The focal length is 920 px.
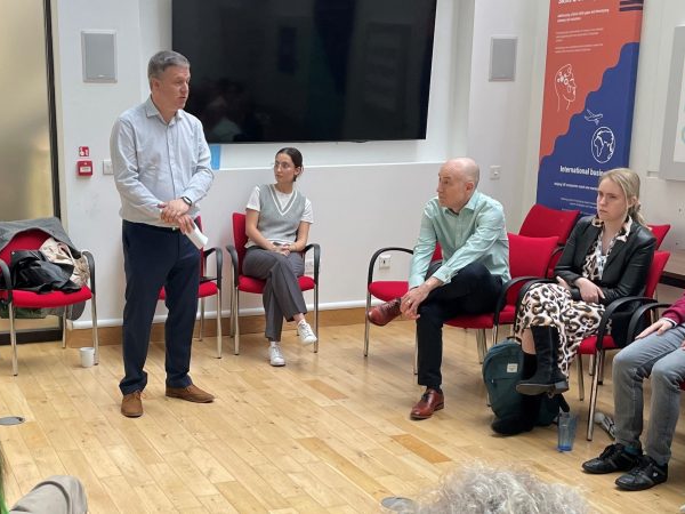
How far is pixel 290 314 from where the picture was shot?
555cm

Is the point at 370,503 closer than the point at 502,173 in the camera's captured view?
Yes

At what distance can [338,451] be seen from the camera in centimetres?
407

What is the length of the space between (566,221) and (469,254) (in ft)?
4.31

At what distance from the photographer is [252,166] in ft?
19.9

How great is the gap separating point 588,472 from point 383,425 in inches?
37.9

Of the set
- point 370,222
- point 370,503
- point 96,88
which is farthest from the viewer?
point 370,222

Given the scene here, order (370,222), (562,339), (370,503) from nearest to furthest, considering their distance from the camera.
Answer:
(370,503) < (562,339) < (370,222)

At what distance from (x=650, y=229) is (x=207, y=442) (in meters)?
2.53

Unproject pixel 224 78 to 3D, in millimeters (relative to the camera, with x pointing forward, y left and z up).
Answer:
(5749, 744, 1127)

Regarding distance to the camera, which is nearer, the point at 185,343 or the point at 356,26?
the point at 185,343

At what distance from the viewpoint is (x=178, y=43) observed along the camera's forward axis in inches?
220

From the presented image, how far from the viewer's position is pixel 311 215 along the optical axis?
232 inches

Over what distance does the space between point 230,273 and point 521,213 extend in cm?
215

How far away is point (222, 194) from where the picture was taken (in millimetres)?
5840

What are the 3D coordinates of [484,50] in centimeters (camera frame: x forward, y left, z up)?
(635, -94, 138)

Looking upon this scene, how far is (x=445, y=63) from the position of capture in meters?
6.49

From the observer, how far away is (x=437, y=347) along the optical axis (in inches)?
186

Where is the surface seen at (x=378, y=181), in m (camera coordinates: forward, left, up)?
(6.27, -0.23, 0.51)

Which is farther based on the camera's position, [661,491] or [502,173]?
[502,173]

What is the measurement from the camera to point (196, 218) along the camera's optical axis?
555cm

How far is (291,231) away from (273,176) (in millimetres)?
426

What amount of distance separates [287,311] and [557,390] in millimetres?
1817
